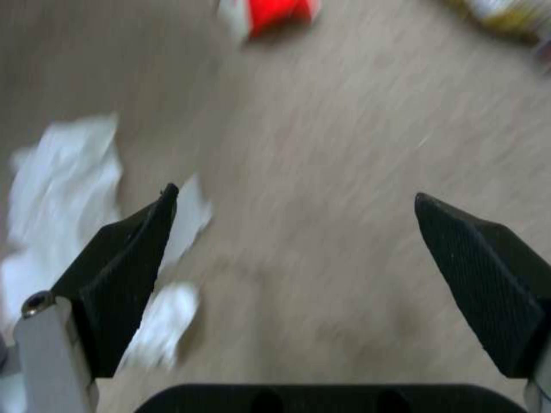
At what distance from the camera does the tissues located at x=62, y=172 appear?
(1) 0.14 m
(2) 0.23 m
2
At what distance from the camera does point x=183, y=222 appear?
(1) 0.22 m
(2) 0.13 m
1
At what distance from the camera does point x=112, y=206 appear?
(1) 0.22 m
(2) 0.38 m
1
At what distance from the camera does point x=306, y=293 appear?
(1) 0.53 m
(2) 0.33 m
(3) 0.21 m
3
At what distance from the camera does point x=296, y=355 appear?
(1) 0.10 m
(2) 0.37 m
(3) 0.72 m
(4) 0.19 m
4
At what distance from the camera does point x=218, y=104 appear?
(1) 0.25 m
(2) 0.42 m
1
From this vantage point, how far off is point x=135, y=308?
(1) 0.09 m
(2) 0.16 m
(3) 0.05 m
1
